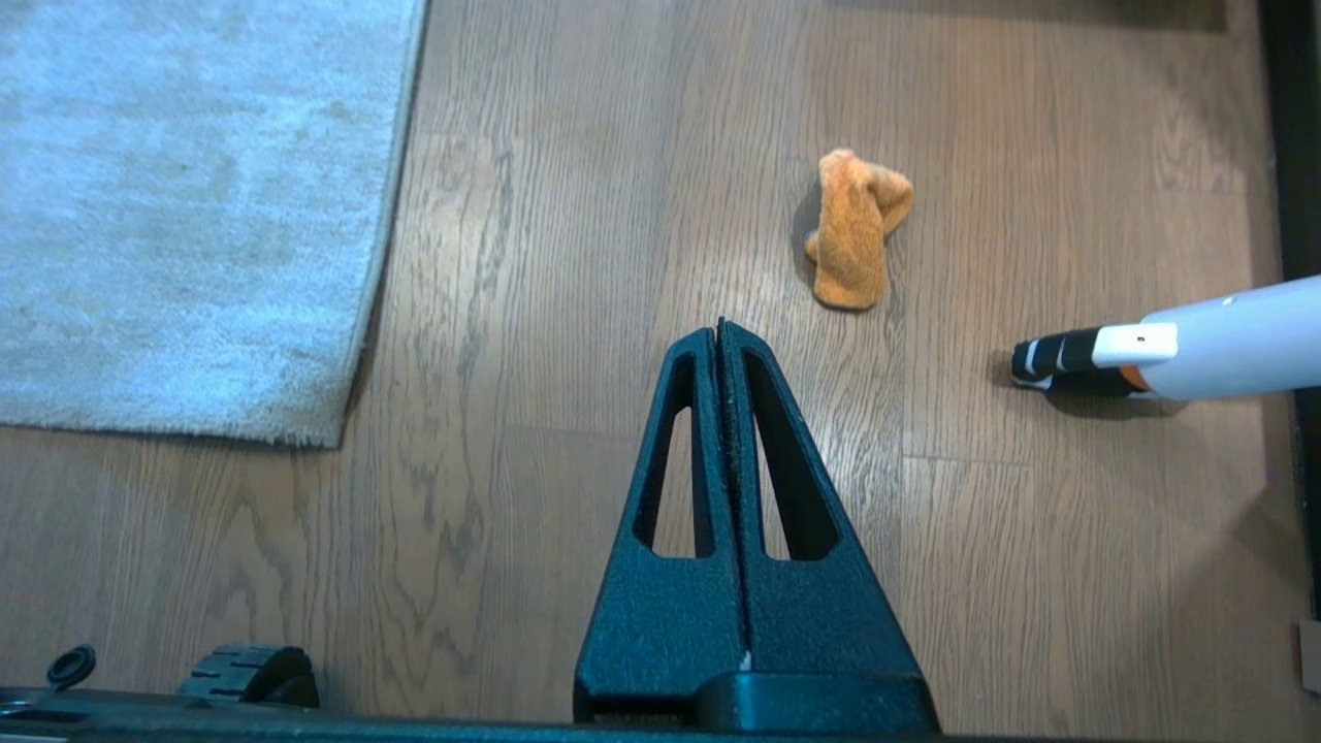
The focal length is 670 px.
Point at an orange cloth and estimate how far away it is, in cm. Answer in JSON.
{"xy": [864, 189], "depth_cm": 59.0}
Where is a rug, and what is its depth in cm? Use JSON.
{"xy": [203, 115], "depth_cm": 67.6}
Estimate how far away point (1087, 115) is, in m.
0.70
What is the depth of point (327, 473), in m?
0.62
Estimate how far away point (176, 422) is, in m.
0.60
